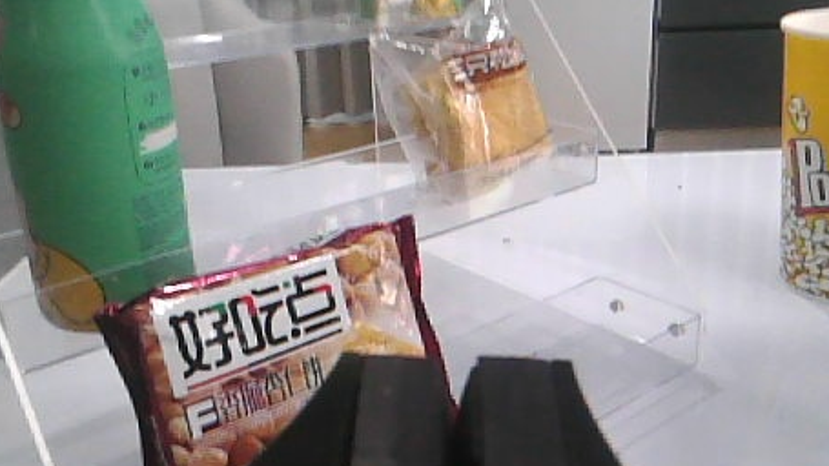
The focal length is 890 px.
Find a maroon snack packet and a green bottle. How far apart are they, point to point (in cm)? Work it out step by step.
Maroon snack packet: at (223, 354), depth ≈ 34.4 cm
Green bottle: at (77, 59), depth ≈ 33.3 cm
Gap in the image plane ≈ 12.2 cm
Depth gap = 34.4 - 33.3 = 1.1 cm
Total distance = √(gap in the image plane² + depth gap²) = √(12.2² + 1.1²) = 12.2 cm
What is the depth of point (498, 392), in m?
0.104
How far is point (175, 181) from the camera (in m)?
0.376
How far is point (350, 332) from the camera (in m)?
0.379
